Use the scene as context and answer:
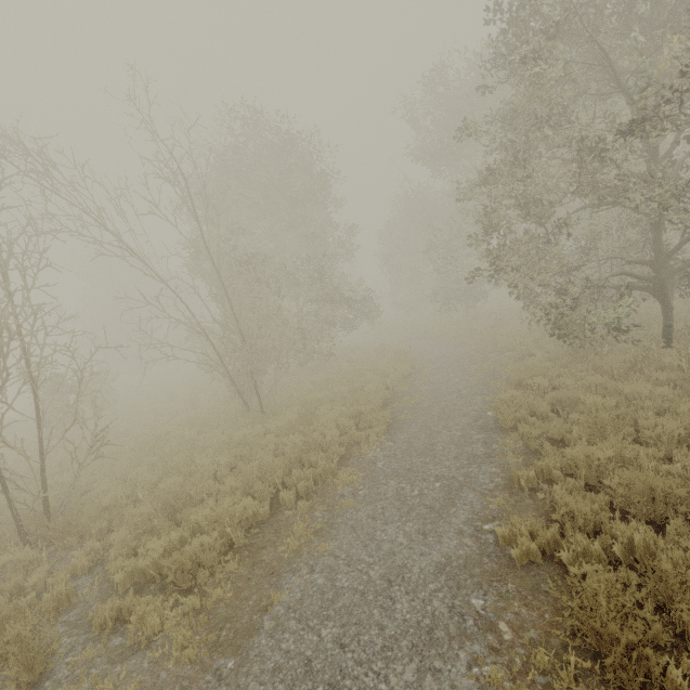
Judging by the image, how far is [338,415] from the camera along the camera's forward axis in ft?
36.4

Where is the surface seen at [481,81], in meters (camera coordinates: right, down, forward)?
(7.46, -14.37, 18.93)

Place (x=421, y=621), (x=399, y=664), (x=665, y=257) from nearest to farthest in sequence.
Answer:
(x=399, y=664) → (x=421, y=621) → (x=665, y=257)

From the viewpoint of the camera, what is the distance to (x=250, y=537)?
631 cm

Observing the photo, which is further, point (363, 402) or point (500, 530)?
point (363, 402)

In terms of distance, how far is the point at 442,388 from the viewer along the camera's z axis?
1244cm

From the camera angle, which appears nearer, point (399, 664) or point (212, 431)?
point (399, 664)

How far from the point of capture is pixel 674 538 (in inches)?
159

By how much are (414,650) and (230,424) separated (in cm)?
980

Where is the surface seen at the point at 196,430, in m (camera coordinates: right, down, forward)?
(-5.06, 2.93, 11.83)

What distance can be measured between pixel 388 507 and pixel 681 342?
10121mm

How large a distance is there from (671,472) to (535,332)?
1207 centimetres

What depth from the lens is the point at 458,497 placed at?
243 inches

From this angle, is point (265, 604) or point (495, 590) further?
point (265, 604)

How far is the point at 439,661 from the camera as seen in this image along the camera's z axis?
3.62 m

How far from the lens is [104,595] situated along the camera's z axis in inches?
216

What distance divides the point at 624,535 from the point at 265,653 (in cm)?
457

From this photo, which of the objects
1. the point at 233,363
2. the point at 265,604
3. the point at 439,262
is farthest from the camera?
the point at 439,262

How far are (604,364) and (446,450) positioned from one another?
18.0 feet

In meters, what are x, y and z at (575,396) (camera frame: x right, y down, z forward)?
(5.58, 1.26, 8.39)

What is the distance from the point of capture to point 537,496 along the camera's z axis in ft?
18.9

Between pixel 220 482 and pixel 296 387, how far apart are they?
7.30m

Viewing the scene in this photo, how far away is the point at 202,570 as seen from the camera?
18.0 ft
